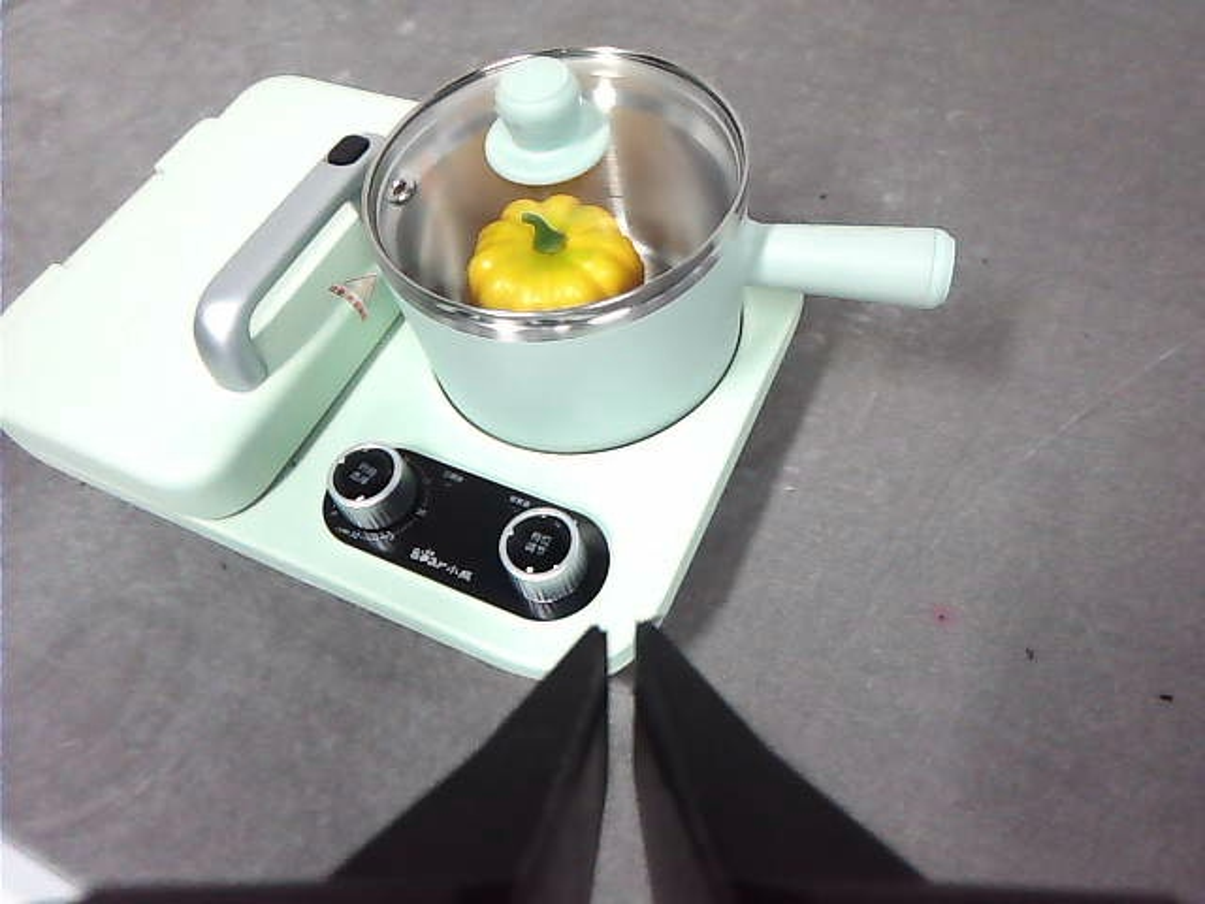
| the black control panel est. width | 4.9 cm |
| the black control panel length | 12.4 cm |
| measured distance the black control panel at (464, 539) to the grey table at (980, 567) | 23.2 cm |
| measured depth of the black control panel | 35.8 cm |
